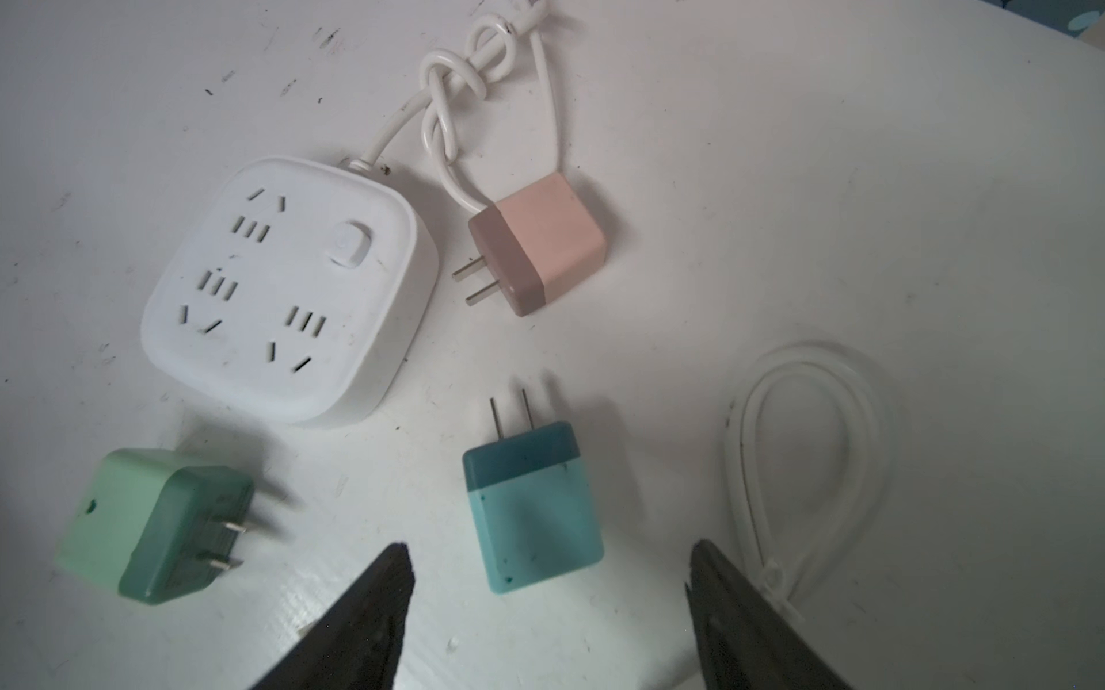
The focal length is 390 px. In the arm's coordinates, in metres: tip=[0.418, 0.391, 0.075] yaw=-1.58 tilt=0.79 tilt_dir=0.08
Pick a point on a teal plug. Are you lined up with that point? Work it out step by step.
Teal plug: at (532, 508)
Spot straight below the gripper: (557, 536)
Gap right in the image ~ -0.008 m
Gap up in the image ~ 0.008 m
Image right, in the arm's axes = (cos(yaw), sin(yaw)) = (cos(-1.58), sin(-1.58)) = (-0.009, -1.000)
Image up, in the arm's axes = (-sin(yaw), cos(yaw)) = (1.000, -0.009)
Move = gap right * image right + gap up * image up = -0.008 * (-0.009, -1.000) + 0.008 * (1.000, -0.009) = (0.008, 0.008) m
Target = tip + move = (0.418, 0.391) + (0.008, 0.008) = (0.426, 0.399) m
Length of the move = sqrt(0.008**2 + 0.008**2) = 0.011 m
Lined up (within 0.02 m)? 0.011 < 0.02, so yes
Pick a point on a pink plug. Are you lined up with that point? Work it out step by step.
Pink plug: at (539, 250)
Spot straight below the gripper: (557, 536)
Gap right in the image ~ -0.006 m
Gap up in the image ~ 0.097 m
Image right, in the arm's axes = (cos(yaw), sin(yaw)) = (cos(-1.58), sin(-1.58)) = (-0.009, -1.000)
Image up, in the arm's axes = (-sin(yaw), cos(yaw)) = (1.000, -0.009)
Move = gap right * image right + gap up * image up = -0.006 * (-0.009, -1.000) + 0.097 * (1.000, -0.009) = (0.097, 0.005) m
Target = tip + move = (0.418, 0.391) + (0.097, 0.005) = (0.515, 0.396) m
Length of the move = sqrt(0.097**2 + 0.005**2) = 0.097 m
Lined up (within 0.02 m)? 0.097 >= 0.02, so no
